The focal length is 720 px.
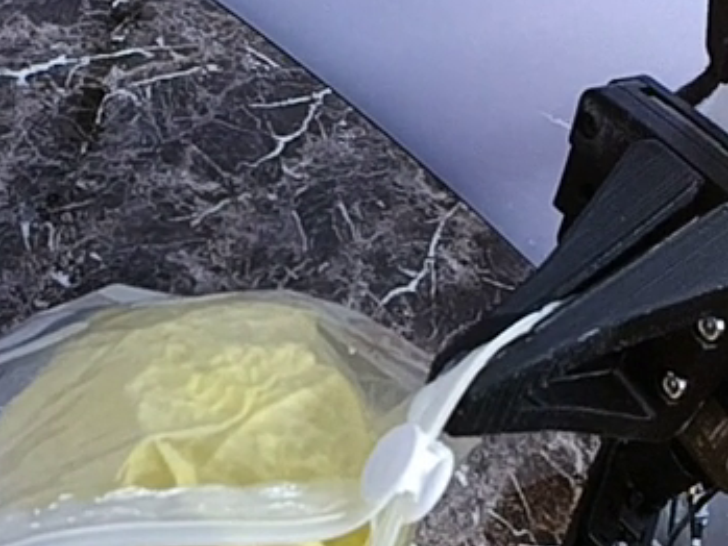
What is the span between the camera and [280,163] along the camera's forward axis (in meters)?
0.60

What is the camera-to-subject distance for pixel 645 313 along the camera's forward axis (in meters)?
0.14

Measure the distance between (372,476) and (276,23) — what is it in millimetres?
759

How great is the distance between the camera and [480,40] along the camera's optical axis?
27.70 inches

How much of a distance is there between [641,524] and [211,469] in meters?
0.52

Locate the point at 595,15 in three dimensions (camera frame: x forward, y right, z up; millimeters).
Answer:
(640, 227, 248)

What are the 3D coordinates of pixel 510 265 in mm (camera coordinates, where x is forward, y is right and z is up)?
(684, 141, 8)

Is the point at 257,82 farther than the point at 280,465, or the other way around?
the point at 257,82

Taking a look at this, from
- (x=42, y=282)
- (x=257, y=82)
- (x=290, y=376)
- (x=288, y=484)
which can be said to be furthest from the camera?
(x=257, y=82)

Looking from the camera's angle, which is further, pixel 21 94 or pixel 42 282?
pixel 21 94

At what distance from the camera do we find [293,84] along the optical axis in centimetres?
69.2

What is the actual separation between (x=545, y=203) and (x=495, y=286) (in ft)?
0.50

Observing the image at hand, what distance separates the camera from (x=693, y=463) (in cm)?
17.7

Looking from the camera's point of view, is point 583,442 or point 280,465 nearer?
point 280,465

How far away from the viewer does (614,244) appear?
14.8cm

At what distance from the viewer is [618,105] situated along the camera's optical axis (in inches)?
6.83

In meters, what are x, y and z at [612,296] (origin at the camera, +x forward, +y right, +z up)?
(0.140, 0.051, -0.004)

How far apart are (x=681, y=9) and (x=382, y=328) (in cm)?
41.2

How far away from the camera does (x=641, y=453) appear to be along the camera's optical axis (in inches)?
21.69

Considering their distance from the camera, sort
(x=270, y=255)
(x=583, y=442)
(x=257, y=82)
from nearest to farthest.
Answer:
1. (x=270, y=255)
2. (x=583, y=442)
3. (x=257, y=82)

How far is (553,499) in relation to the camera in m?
0.52

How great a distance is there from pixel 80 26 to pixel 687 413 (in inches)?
23.62

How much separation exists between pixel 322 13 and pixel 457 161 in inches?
8.74
